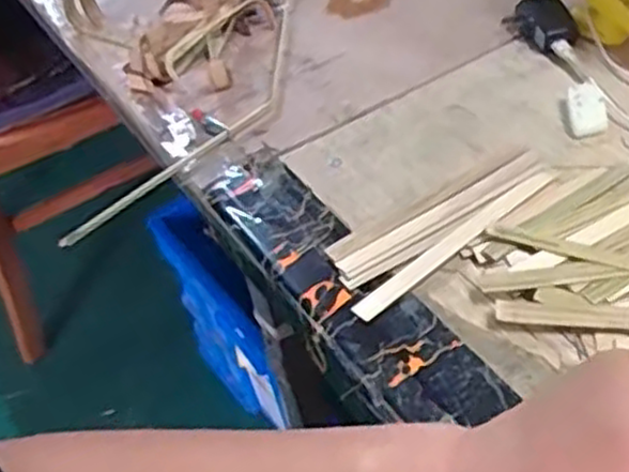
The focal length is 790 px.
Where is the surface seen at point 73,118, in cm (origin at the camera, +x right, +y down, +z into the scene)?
(-33.3, -16.5, 112.9)

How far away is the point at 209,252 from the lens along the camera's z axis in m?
1.095

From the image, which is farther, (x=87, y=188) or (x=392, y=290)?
(x=87, y=188)

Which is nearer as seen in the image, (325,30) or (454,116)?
(454,116)

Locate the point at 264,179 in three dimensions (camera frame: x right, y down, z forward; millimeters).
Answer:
(-36, -43, 593)

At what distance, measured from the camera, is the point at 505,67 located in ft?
2.199

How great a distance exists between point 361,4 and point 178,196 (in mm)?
501

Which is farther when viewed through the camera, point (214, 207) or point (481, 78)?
point (481, 78)

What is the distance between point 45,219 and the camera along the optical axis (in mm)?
1239

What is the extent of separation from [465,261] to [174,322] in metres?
0.984

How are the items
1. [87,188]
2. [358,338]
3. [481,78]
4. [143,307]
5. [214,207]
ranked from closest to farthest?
[358,338] → [214,207] → [481,78] → [87,188] → [143,307]

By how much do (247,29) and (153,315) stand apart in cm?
76.8

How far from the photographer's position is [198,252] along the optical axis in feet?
3.624

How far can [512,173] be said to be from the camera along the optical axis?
561 mm

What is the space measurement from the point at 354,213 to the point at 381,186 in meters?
0.036

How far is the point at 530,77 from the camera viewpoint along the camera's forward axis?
25.91 inches

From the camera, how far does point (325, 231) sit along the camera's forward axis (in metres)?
0.544

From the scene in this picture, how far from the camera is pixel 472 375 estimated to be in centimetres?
44.6

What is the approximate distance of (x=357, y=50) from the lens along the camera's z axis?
720 mm

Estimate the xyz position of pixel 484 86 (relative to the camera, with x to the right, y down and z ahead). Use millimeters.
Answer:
(145, -128, 656)

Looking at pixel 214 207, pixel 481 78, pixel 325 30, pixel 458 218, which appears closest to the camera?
pixel 458 218

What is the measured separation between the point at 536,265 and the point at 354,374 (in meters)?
0.134

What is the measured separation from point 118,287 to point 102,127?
32.5cm
